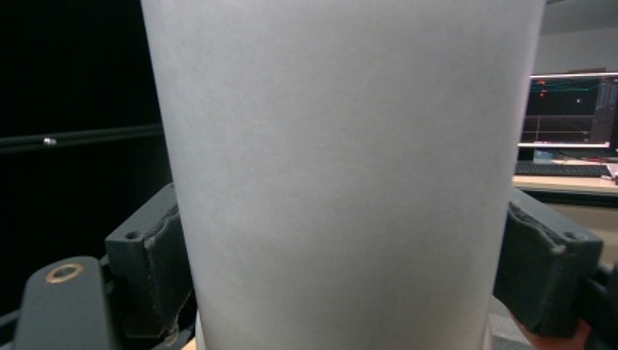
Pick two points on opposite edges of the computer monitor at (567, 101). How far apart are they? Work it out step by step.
Real size ≈ 34.6 cm
Edge pixels: (567, 75), (567, 149)
Size in the image = 149 − 75 = 74 px
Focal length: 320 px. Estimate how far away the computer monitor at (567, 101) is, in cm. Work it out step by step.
Distance from the camera = focal length × real size ÷ size in the image = 320 × 34.6 ÷ 74 = 149.6 cm
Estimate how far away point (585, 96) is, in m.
1.45
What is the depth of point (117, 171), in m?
1.08
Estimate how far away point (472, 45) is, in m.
0.04
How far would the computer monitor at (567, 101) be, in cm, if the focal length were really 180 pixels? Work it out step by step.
Distance from the camera = focal length × real size ÷ size in the image = 180 × 34.6 ÷ 74 = 84.2 cm
